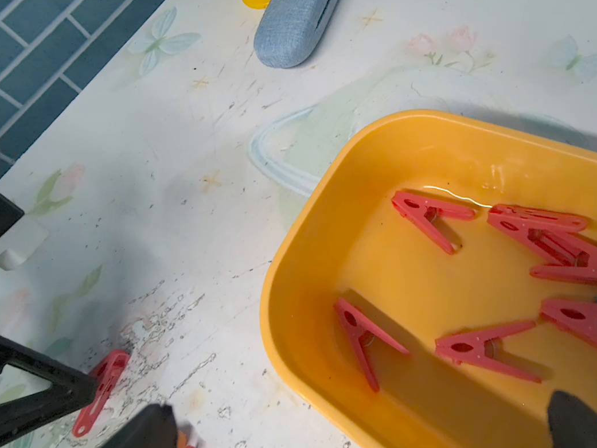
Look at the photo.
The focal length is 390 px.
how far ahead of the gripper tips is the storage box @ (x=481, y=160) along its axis 16.4 cm.
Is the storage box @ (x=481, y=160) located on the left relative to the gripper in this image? nope
